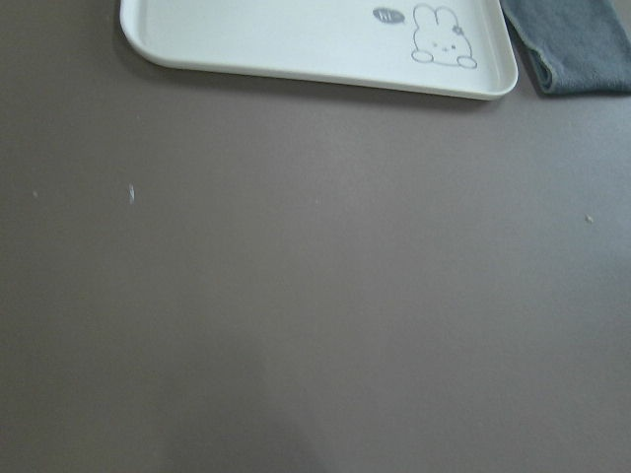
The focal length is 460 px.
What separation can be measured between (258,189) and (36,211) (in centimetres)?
12.8

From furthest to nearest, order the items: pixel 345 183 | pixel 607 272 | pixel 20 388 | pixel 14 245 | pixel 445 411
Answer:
pixel 607 272
pixel 345 183
pixel 445 411
pixel 14 245
pixel 20 388

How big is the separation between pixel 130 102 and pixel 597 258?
353 millimetres

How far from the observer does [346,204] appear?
31.1 cm

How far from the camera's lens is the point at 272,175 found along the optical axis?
30.5 centimetres

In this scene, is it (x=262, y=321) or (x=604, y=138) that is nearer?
(x=262, y=321)

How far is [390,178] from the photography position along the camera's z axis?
327 mm

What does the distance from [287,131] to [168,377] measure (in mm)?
177

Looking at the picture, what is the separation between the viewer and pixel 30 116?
0.914 feet

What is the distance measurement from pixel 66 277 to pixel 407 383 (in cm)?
20.5

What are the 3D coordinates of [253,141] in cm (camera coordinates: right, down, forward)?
(-4.2, -6.6, 31.0)

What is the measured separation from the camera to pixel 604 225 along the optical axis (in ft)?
1.182

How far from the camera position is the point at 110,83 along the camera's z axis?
30.0 centimetres

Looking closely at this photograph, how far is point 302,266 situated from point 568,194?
227 millimetres

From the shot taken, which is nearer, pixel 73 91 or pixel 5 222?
pixel 5 222

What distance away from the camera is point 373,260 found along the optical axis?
0.987ft

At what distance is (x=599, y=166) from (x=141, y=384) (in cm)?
38.3

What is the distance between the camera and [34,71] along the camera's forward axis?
0.290m

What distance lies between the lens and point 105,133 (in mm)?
287

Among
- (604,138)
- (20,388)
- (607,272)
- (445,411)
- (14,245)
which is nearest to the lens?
(20,388)

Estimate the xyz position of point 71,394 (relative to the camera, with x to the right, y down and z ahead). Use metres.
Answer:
(-0.125, 0.079, 0.233)

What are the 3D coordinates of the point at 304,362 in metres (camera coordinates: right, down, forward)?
(-0.007, 0.072, 0.267)

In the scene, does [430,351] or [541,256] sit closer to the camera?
[430,351]
